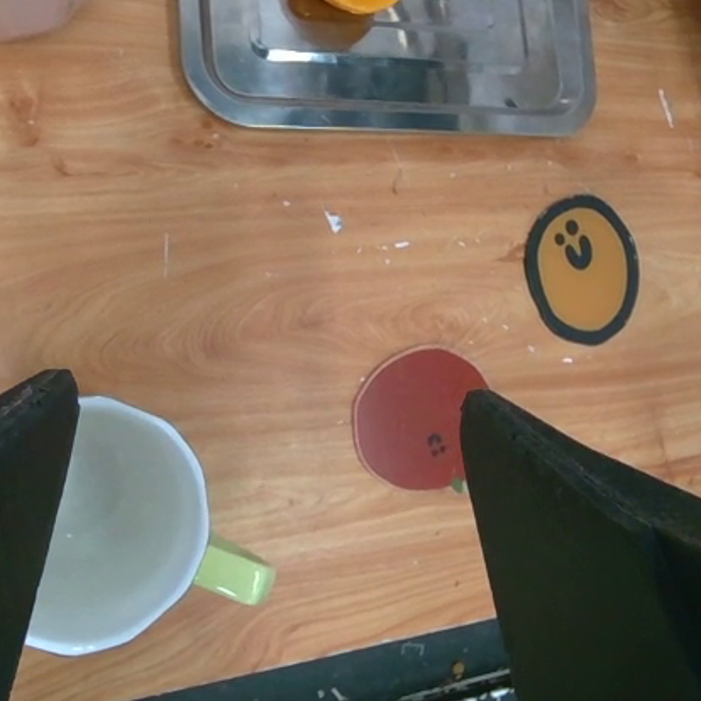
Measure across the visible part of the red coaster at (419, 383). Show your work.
Actual size: about 7.9 cm
Edges: (396, 487), (433, 347)
Size in the image = sqrt((433 - 396)^2 + (487 - 347)^2) = 145 px
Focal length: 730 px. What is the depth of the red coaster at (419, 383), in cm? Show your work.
Distance = focal length * actual size / size in the image = 730 * 7.9 / 145 = 39.8 cm
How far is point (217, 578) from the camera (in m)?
0.264
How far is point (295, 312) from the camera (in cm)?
38.7
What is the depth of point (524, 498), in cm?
11.0
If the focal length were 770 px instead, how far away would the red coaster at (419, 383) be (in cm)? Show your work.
Distance = focal length * actual size / size in the image = 770 * 7.9 / 145 = 42.0 cm
